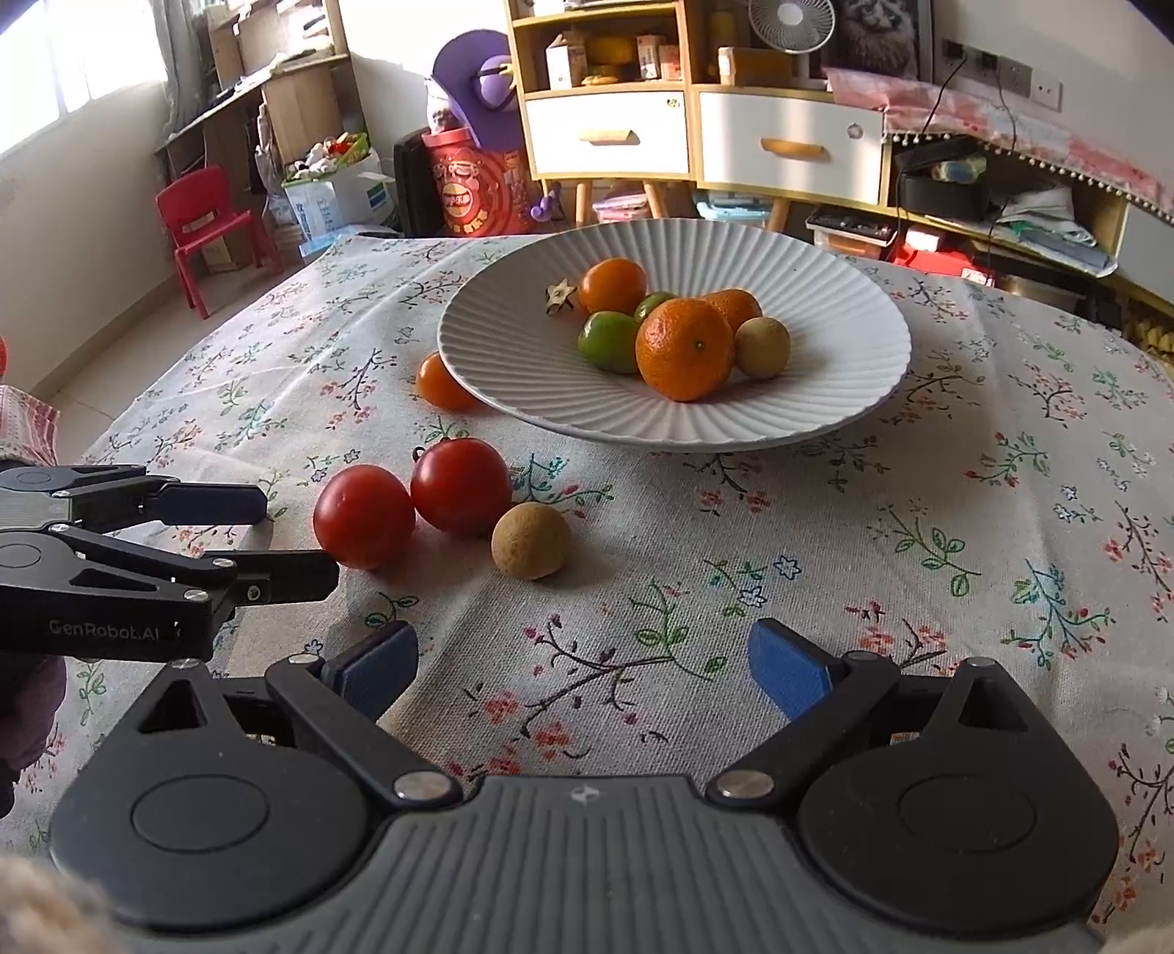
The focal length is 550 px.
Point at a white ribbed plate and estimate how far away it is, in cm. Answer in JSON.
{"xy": [843, 382], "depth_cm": 19.0}
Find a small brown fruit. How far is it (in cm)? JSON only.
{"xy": [763, 346], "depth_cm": 20.6}
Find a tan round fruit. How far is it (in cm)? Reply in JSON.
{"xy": [531, 541], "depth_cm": 16.5}
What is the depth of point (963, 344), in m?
0.240
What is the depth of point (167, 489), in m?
0.172
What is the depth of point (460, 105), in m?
1.009
